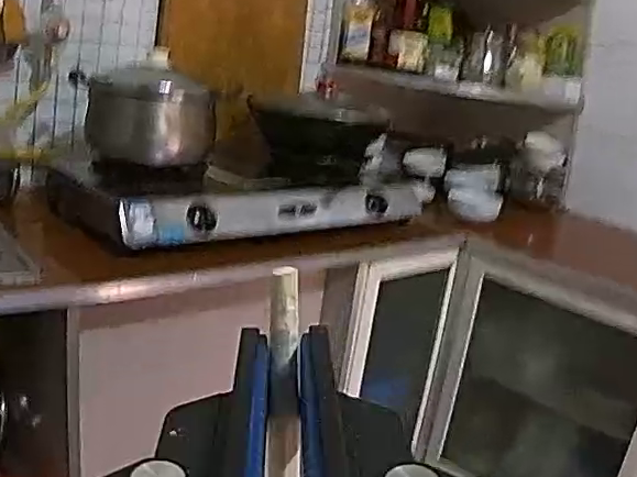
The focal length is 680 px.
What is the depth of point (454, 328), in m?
1.51
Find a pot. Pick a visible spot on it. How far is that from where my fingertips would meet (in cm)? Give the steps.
Where the fingertips would meet: at (280, 359), depth ≈ 13.1 cm
Pot: at (150, 114), depth ≈ 116.5 cm
Forward = object depth - fingertip depth = 116.5 - 13.1 = 103.4 cm
Right of the fingertips ≈ -22.9 cm
Down from the fingertips ≈ -15.3 cm
Distance = √(forward² + right² + down²) = √(103.4² + (-22.9)² + (-15.3)²) = 107.0 cm
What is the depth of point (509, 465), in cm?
144.2
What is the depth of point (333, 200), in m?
1.31
